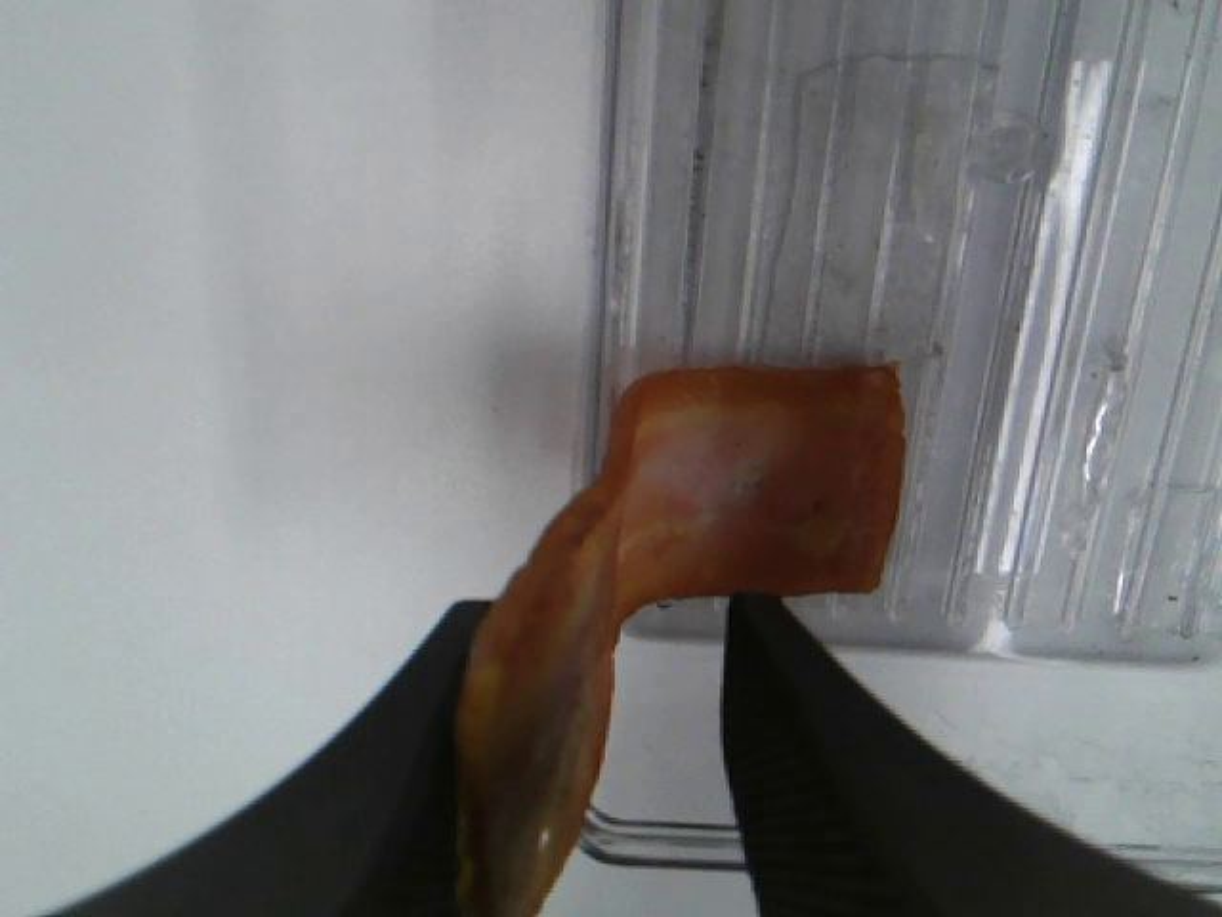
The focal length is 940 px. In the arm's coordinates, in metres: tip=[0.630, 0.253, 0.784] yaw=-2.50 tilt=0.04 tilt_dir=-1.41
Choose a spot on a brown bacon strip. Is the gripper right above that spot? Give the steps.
Brown bacon strip: pixel (764, 478)
Going straight down, the gripper lands at: (597, 494)
Gap right in the picture ≈ 0.029 m
Gap up in the picture ≈ 0.006 m
Picture right, in the arm's axes = (cos(yaw), sin(yaw)) = (cos(-2.50), sin(-2.50)) = (-0.801, -0.598)
Picture up, in the arm's axes = (-sin(yaw), cos(yaw)) = (0.598, -0.801)
Move = gap right × picture right + gap up × picture up = 0.029 × (-0.801, -0.598) + 0.006 × (0.598, -0.801) = (-0.020, -0.022) m
New position = tip + move = (0.630, 0.253) + (-0.020, -0.022) = (0.610, 0.231) m
Distance to move = √((-0.020)² + (-0.022)²) = 0.030 m
Lined up (within 0.02 m)? 0.030 ≥ 0.02, so no
